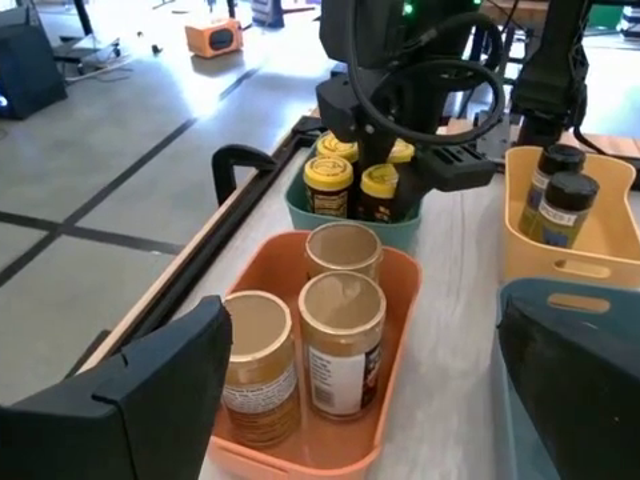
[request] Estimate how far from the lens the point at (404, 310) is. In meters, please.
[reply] 0.377
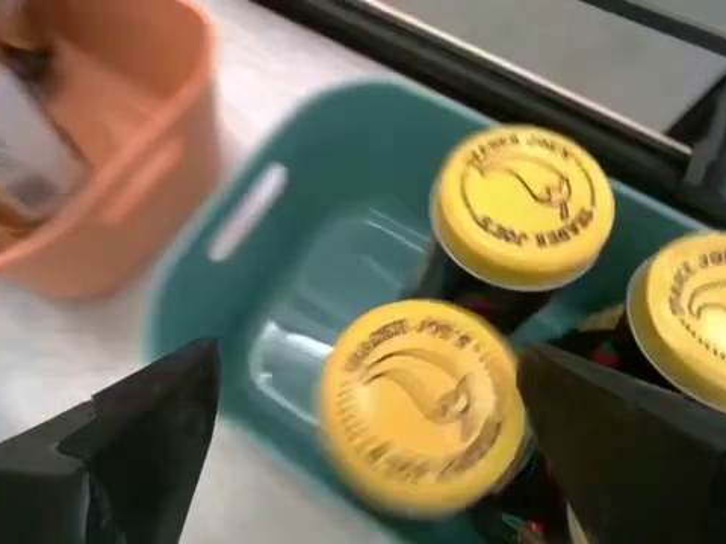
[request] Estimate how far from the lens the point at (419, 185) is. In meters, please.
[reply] 0.227
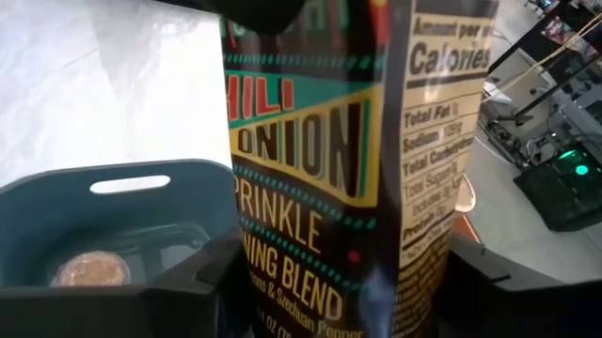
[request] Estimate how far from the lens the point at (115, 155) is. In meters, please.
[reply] 0.281
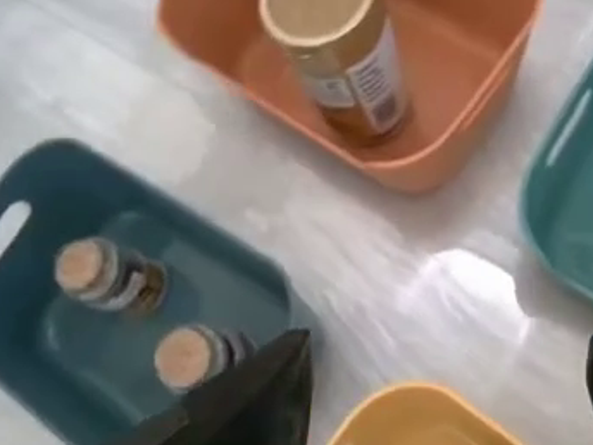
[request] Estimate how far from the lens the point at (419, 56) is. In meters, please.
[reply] 0.380
